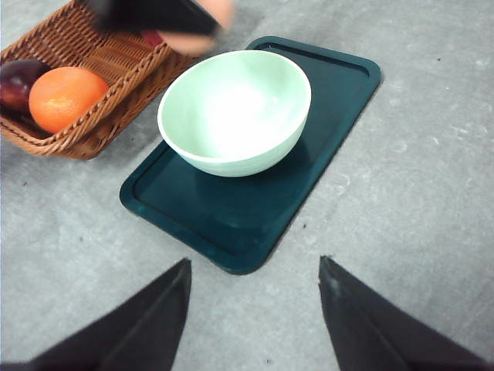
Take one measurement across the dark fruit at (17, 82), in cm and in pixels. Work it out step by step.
Real span ≈ 5.6 cm
Edges: (6, 107), (28, 60)
Span in the image = √((28 - 6)² + (107 - 60)²) = 52 px
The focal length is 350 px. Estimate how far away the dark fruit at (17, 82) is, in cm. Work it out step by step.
Depth = focal length · real span / span in the image = 350 · 5.6 / 52 = 37.7 cm
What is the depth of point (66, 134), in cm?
30.8
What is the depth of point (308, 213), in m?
0.300
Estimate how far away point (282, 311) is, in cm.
26.1
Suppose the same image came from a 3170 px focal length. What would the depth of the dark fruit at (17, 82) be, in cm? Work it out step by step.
Depth = focal length · real span / span in the image = 3170 · 5.6 / 52 = 341.4 cm
